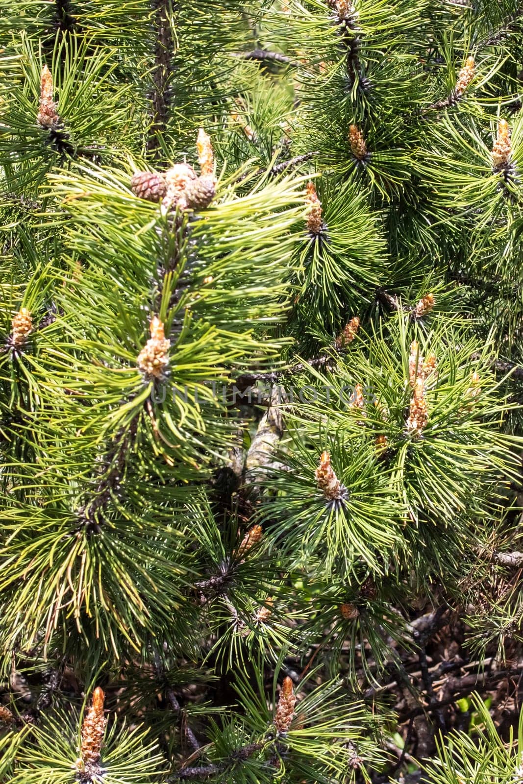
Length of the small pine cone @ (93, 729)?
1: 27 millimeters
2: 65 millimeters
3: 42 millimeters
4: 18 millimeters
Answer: 3: 42 millimeters
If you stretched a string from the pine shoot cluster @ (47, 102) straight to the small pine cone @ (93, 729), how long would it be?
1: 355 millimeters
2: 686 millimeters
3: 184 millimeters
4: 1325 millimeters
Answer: 1: 355 millimeters
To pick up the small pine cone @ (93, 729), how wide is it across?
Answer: 12 millimeters
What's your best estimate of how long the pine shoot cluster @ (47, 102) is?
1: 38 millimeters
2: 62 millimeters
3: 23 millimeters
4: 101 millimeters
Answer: 1: 38 millimeters
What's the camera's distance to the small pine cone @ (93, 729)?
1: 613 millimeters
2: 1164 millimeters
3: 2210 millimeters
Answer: 1: 613 millimeters
